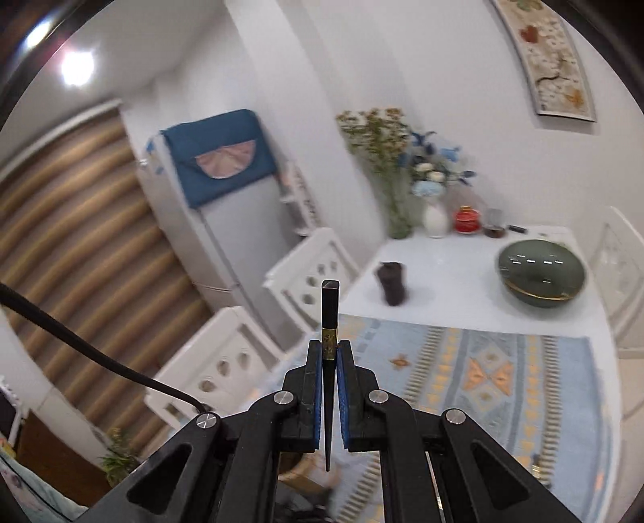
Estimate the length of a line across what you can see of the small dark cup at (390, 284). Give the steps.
Real size ≈ 11.7 cm
Edge pixels: (389, 262), (392, 305)
Size in pixels = √((392 - 389)² + (305 - 262)²) = 43 px
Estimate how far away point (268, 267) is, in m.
1.248
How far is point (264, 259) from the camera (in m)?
1.228
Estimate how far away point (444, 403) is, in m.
0.361
